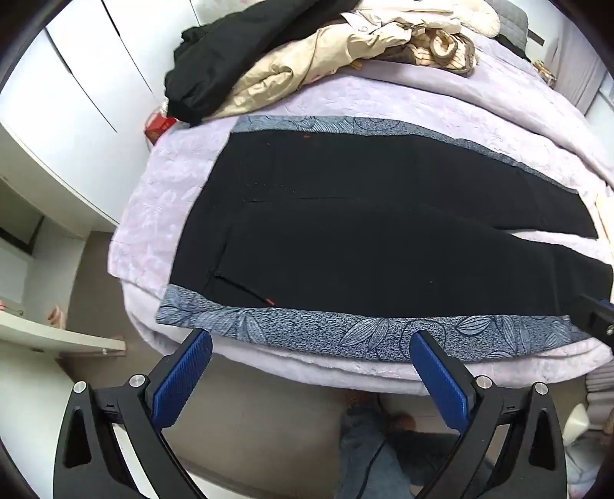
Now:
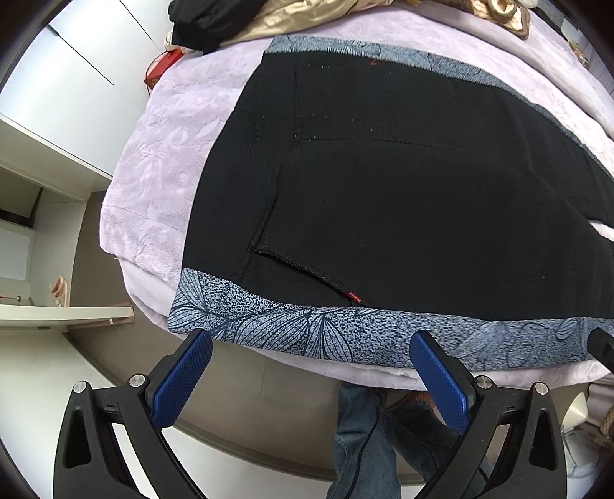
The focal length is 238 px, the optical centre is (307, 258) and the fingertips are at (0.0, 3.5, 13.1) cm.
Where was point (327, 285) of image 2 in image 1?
[254, 295]
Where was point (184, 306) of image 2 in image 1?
[167, 306]
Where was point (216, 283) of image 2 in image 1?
[188, 293]
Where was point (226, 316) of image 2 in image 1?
[191, 311]
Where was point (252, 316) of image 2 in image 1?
[206, 311]
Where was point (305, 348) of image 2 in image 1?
[236, 332]
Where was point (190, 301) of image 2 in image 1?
[171, 303]
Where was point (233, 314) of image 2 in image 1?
[195, 310]
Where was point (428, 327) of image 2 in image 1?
[316, 319]
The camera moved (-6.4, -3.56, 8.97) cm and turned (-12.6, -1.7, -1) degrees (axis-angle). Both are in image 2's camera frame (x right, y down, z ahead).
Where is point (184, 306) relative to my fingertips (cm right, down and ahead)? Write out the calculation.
Match in image 1: (167, 306)
Lens distortion: too large to triangulate
Estimated depth ≈ 15.5 cm
Right of the camera ≈ -9.0 cm
Down from the camera ≈ 3.5 cm
From the fingertips = (right, down, depth) - fingertips = (-9.0, 3.5, 15.5) - (0.0, 3.5, 13.1) = (-9.0, 0.0, 2.4) cm
Between the fingers? no
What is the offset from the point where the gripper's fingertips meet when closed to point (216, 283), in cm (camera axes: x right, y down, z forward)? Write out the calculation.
Match in image 1: (188, 293)
Lens distortion: too large to triangulate
Estimated depth ≈ 16.3 cm
Right of the camera ≈ -6.6 cm
Down from the camera ≈ 1.8 cm
From the fingertips = (right, down, depth) - fingertips = (-6.6, 1.8, 16.3) - (0.0, 3.5, 13.1) = (-6.6, -1.7, 3.2) cm
Between the fingers? no
